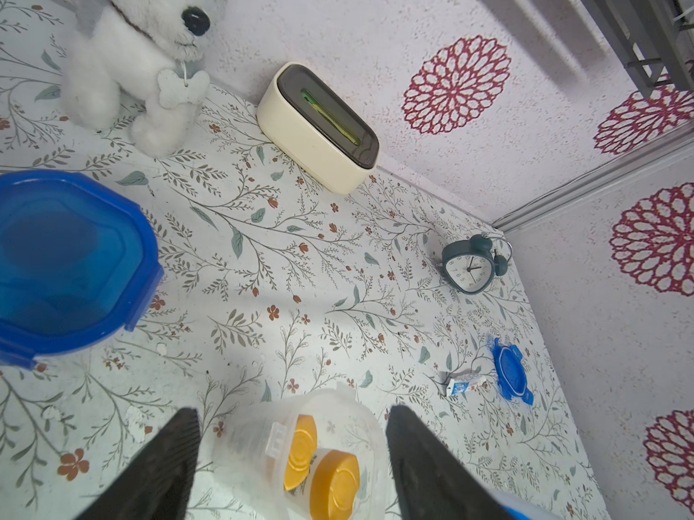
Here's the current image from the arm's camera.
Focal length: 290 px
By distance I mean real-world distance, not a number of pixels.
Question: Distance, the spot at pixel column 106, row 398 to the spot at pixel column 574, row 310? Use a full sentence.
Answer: The estimated distance from the spot at pixel column 574, row 310 to the spot at pixel column 106, row 398 is 35.9 in.

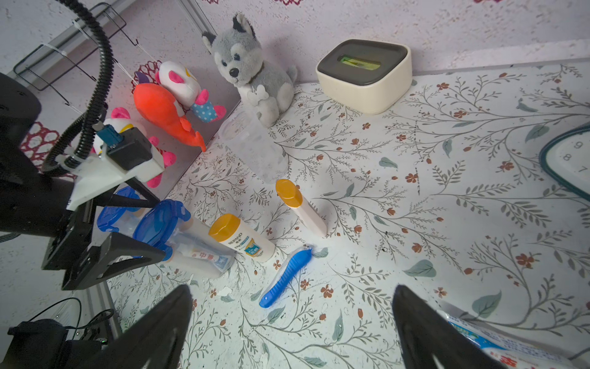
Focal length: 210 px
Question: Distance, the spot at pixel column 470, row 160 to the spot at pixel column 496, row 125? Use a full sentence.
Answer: The estimated distance from the spot at pixel column 496, row 125 to the spot at pixel column 470, row 160 is 2.7 in.

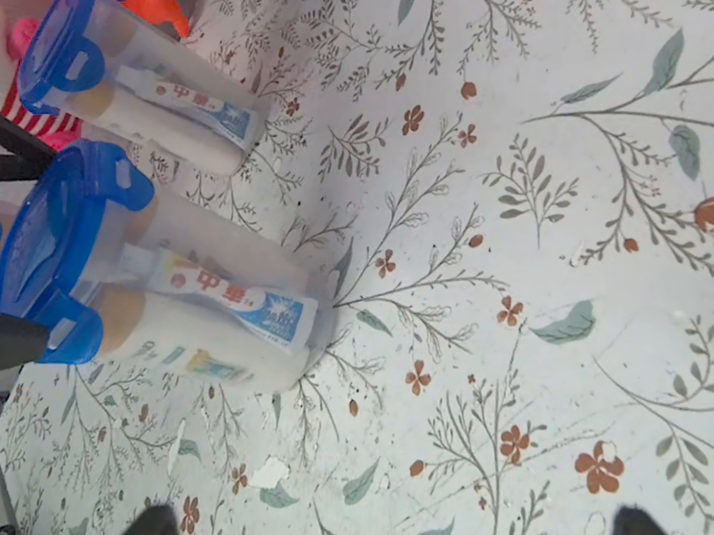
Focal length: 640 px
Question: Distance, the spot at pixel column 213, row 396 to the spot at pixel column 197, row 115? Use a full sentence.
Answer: The estimated distance from the spot at pixel column 197, row 115 to the spot at pixel column 213, row 396 is 7.0 in.

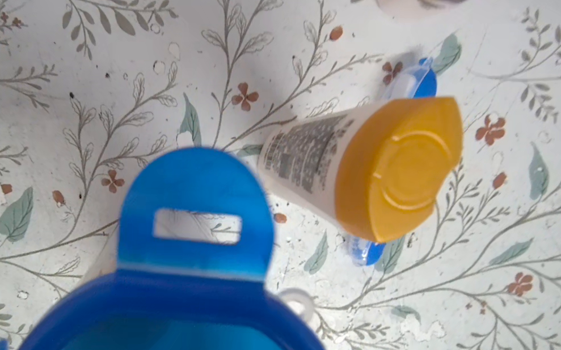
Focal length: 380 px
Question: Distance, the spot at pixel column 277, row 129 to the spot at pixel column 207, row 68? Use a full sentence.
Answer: The estimated distance from the spot at pixel column 207, row 68 to the spot at pixel column 277, row 129 is 1.9 in.

